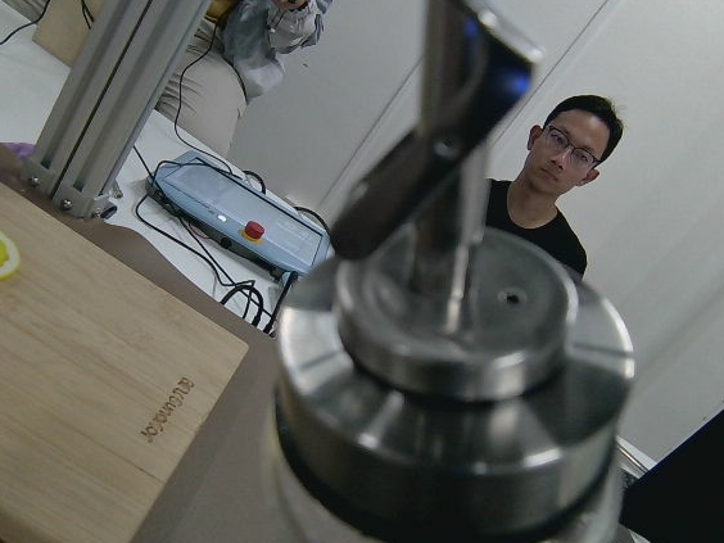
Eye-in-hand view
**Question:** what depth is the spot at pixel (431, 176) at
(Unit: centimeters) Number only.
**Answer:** 13.3

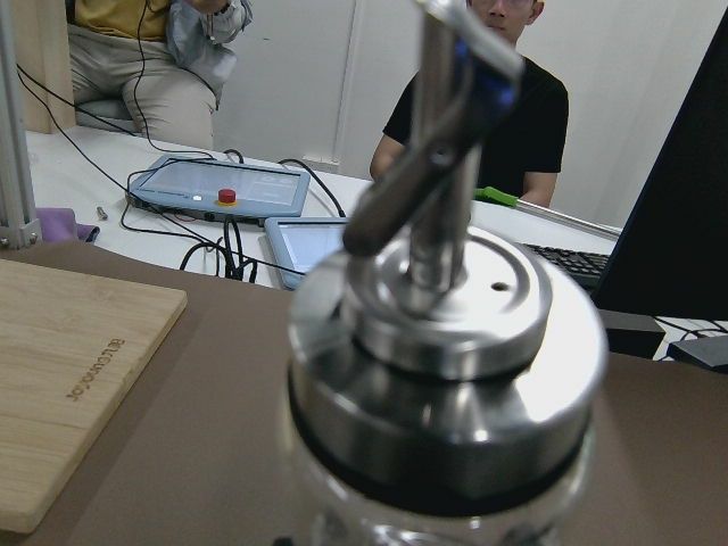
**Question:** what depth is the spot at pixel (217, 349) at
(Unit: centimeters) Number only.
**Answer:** 45.0

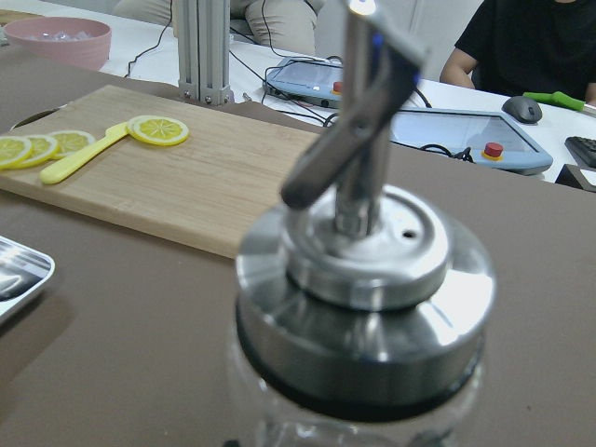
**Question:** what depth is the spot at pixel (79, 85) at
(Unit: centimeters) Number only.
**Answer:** 61.7

